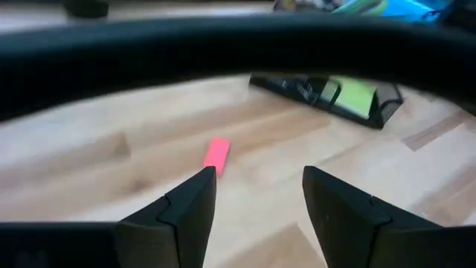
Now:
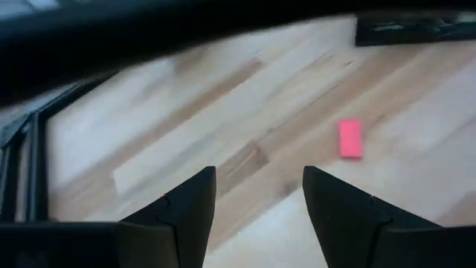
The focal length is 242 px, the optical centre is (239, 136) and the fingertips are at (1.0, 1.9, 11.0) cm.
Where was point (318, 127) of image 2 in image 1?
[191, 138]
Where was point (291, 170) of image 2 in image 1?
[151, 169]
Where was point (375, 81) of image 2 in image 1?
[253, 117]
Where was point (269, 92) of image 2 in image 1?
[157, 96]
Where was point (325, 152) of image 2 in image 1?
[187, 163]
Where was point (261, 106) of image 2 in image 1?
[145, 103]
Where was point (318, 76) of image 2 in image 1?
[209, 97]
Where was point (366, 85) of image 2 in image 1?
[245, 117]
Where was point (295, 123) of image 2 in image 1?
[171, 128]
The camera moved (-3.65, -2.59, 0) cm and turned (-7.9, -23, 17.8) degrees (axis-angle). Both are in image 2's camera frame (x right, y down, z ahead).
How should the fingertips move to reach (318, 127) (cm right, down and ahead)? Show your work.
Same point in image 1: (191, 138)
Lens distortion: small
With the camera's turn undone = (191, 138) rotated by (7.9, 23, -17.8) degrees = (286, 104)
Parallax in x = 286 - 318 = -32 px
Pixels from centre = 286 - 239 = 47 px
Depth = (focal length * move right - pixels from centre * move ahead) / parallax = (242 * (-3.65) - 47 * 0) / (-32) = (-883.3 - 0) / (-32) = -883.3 / (-32) = 27.6 cm
Right of the camera = (x - centre x) * depth / focal length = (318 - 239) * 27.6 / 242 = 9.0 cm
Down from the camera = (y - centre y) * depth / focal length = (127 - 136) * 27.6 / 242 = -1.0 cm
Offset = (right, down, depth) - fingertips = (9.0, -1.0, 27.6) - (1.0, 1.9, 11.0) = (8.0, -2.9, 16.6) cm
Between the fingers? no
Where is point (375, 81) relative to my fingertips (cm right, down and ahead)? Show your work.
Same point in image 1: (253, 117)
Lens distortion: small
With the camera's turn undone = (253, 117) rotated by (7.9, 23, -17.8) degrees = (345, 59)
Parallax in x = 345 - 375 = -30 px
Pixels from centre = 345 - 239 = 106 px
Depth = (focal length * move right - pixels from centre * move ahead) / parallax = (242 * (-3.65) - 106 * 0) / (-30) = (-883.3 - 0) / (-30) = -883.3 / (-30) = 29.4 cm
Right of the camera ≈ 16.7 cm
Down from the camera ≈ -6.7 cm
Offset = (right, down, depth) - fingertips = (16.7, -6.7, 29.4) - (1.0, 1.9, 11.0) = (15.7, -8.6, 18.4) cm
Between the fingers? no
